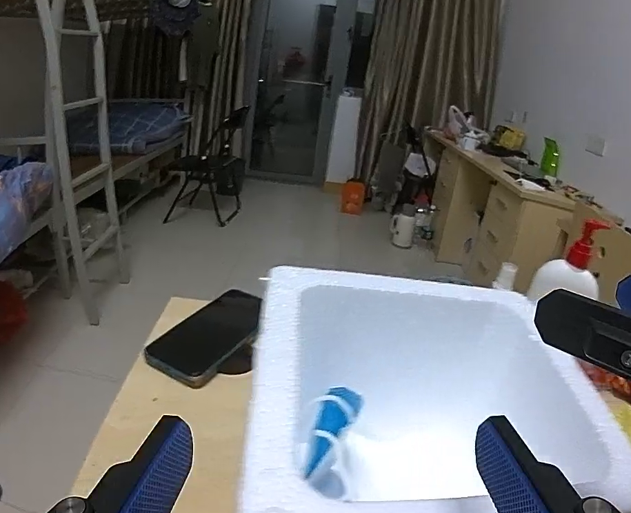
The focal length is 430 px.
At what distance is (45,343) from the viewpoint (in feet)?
4.68

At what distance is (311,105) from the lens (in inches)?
140.57

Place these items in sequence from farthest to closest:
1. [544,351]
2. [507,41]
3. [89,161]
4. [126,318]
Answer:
[507,41]
[89,161]
[126,318]
[544,351]

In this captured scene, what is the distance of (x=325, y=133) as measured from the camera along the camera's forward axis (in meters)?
3.61

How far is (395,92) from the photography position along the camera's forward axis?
3.29m

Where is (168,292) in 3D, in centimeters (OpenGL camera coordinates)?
(-68.4, -15.7, -189.2)

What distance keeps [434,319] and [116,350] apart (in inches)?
59.26

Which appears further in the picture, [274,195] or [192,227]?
[274,195]

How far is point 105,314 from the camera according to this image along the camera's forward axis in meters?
1.67

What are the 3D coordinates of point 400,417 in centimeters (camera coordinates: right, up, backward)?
(6.1, -11.5, -28.5)

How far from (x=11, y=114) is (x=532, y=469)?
10.038 ft

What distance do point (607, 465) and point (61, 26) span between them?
1883 mm

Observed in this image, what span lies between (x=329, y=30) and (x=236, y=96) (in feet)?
3.22

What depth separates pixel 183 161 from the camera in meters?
2.86

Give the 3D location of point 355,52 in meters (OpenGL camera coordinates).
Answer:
(0.325, 1.778, -3.364)

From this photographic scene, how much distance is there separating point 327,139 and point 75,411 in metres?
3.02

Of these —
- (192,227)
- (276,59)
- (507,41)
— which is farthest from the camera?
(276,59)

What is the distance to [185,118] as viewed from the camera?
317.9 centimetres

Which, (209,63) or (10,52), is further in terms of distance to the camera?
(209,63)

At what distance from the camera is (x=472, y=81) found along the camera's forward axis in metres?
3.22

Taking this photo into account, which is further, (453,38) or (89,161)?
(453,38)

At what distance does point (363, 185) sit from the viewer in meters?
3.18

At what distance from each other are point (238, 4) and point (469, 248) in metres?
2.63
